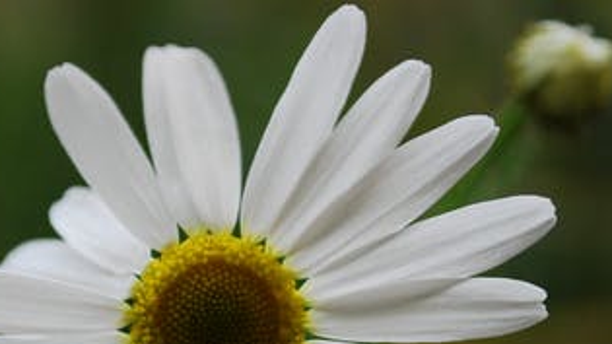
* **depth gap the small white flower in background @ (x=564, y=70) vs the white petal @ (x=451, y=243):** 22 millimetres
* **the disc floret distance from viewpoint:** 142 millimetres
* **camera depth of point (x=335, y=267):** 135 millimetres
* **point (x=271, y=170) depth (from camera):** 134 millimetres
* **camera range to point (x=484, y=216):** 128 millimetres
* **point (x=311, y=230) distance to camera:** 135 millimetres
